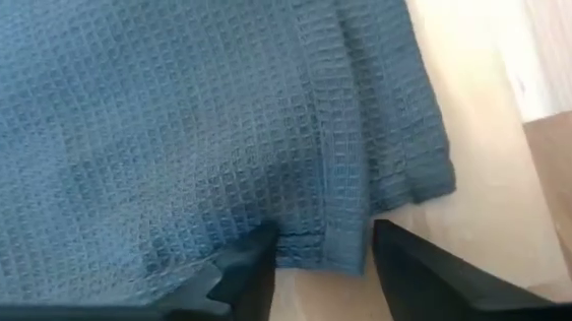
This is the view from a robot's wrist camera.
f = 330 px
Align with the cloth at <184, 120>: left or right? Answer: left
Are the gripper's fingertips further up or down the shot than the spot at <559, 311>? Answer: up
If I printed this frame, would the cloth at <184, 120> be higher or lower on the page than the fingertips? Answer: higher
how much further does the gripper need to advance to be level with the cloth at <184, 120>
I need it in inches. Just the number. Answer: 0.6
